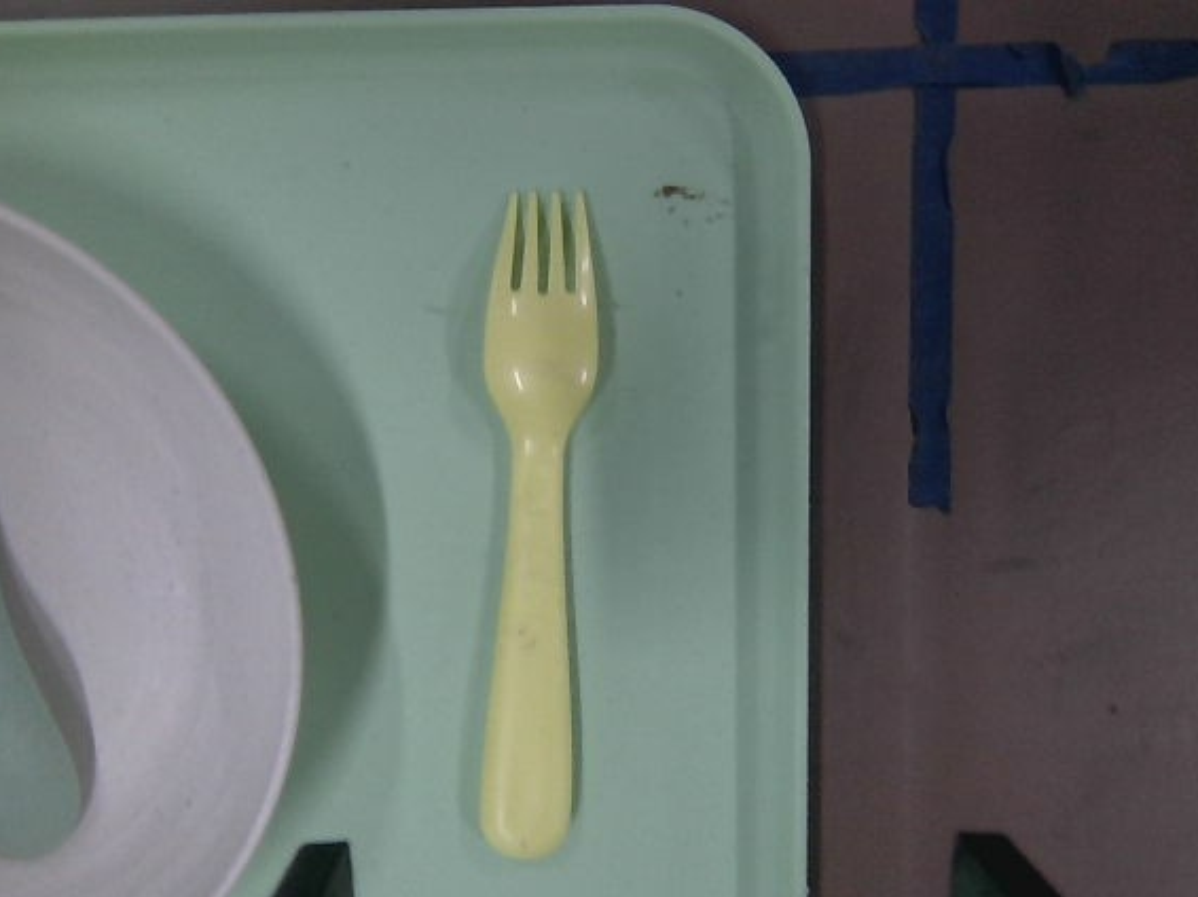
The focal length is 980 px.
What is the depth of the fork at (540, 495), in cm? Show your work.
Actual span ≈ 15.8 cm
Endpoints: (539, 857), (542, 197)
Apparent span = sqrt((542 - 539)^2 + (857 - 197)^2) = 660 px
Distance = focal length * actual span / apparent span = 980 * 15.8 / 660 = 23.5 cm
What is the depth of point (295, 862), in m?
0.138
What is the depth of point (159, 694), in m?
0.233
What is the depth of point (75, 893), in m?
0.239
